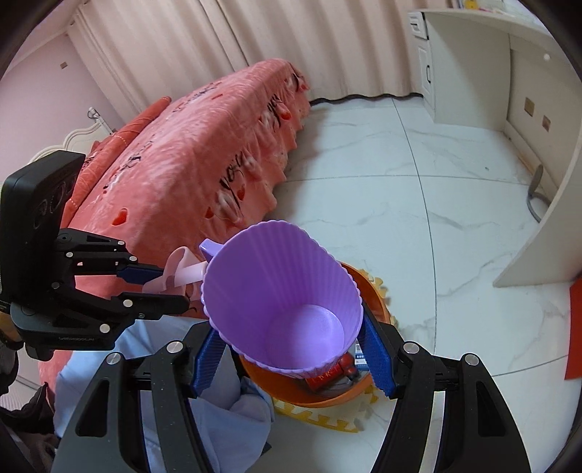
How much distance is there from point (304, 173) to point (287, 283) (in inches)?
38.78

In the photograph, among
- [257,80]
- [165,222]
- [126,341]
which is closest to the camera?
[126,341]

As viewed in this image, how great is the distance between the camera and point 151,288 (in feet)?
0.51

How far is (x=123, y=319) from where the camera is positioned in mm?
114

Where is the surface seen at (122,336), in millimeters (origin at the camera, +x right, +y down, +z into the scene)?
(-244, 129, 239)

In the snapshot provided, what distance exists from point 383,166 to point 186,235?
2.801 ft

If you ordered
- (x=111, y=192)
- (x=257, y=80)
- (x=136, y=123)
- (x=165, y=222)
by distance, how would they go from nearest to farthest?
1. (x=165, y=222)
2. (x=111, y=192)
3. (x=257, y=80)
4. (x=136, y=123)

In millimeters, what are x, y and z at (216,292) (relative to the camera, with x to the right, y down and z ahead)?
(-33, 21, 97)

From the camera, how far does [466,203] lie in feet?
2.18

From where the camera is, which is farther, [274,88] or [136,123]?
[136,123]

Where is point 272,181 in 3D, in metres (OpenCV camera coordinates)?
(-0.070, -0.269, 0.892)

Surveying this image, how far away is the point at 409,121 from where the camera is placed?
1056 mm

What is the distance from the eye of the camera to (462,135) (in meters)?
0.86

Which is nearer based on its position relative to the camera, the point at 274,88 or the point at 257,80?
the point at 257,80

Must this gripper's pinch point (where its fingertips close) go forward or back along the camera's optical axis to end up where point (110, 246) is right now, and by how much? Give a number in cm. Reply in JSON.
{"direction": "forward", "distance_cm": 3.2}

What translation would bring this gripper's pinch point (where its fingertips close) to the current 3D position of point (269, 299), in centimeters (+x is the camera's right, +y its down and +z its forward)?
(-1.3, -0.4, 0.4)

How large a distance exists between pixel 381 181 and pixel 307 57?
1118 mm

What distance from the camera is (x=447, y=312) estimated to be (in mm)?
513

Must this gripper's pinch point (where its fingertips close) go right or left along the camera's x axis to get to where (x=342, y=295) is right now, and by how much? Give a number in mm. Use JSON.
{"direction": "right", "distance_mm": 27}

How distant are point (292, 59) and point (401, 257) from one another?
4.896 ft

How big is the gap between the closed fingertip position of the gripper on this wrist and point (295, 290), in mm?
12

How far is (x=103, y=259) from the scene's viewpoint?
0.14 metres

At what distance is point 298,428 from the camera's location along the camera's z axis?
448mm

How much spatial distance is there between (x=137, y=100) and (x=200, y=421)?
2603mm

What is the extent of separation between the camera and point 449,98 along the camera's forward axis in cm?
81.0

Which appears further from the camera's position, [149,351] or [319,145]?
[319,145]

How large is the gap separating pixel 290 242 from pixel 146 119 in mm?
1706
